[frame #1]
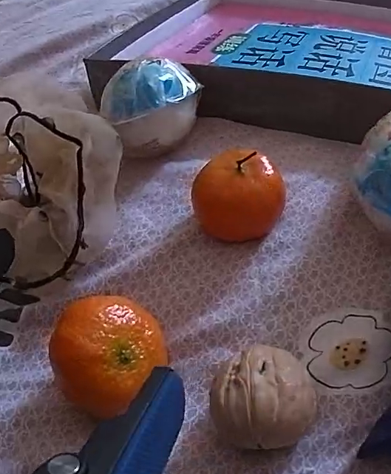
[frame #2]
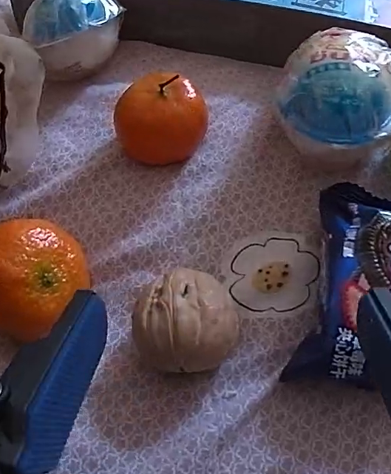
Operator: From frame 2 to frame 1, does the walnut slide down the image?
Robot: Yes
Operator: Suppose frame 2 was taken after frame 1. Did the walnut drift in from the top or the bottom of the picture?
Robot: The bottom
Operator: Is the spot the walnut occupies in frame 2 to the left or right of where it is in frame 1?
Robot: Left
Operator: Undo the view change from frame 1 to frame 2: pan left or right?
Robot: Left
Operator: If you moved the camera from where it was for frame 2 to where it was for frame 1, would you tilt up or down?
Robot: Up
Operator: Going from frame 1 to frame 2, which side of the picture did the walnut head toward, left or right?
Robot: Left
